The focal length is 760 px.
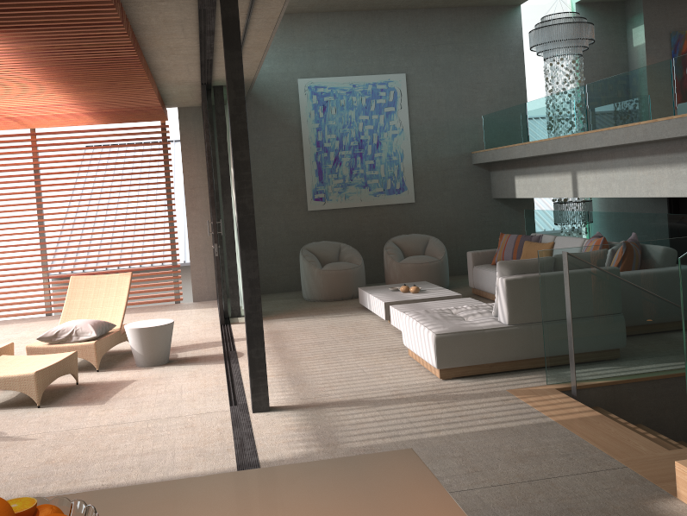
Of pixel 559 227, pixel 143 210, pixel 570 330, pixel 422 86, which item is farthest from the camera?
pixel 143 210

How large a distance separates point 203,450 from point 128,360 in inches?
126

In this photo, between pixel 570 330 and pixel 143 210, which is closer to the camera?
pixel 570 330

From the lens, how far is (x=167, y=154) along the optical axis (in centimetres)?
1146

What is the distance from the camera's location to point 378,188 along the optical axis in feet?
39.4

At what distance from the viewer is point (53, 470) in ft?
15.2

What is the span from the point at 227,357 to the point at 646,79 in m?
5.03

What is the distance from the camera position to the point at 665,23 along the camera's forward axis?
12.2 metres

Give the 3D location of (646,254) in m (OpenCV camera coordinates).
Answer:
(2.25, -0.03, 5.70)

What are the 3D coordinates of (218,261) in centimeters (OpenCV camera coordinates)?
(-151, 4, 918)

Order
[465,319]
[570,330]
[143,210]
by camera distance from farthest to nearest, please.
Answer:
[143,210] > [465,319] > [570,330]

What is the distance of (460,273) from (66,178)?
6.29m

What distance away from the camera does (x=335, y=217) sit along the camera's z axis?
39.2 ft

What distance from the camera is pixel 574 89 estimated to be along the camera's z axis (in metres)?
9.16

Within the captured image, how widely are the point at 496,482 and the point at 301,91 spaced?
8694 mm

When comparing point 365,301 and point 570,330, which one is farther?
point 365,301

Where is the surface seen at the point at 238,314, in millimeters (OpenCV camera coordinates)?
(-1340, 715, 9749)

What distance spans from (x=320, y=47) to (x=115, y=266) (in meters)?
4.59

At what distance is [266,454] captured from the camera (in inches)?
180

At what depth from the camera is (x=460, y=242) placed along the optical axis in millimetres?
12337

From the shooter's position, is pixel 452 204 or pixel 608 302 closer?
pixel 608 302

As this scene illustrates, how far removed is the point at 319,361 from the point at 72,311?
9.44 ft

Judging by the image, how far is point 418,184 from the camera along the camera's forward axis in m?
12.1
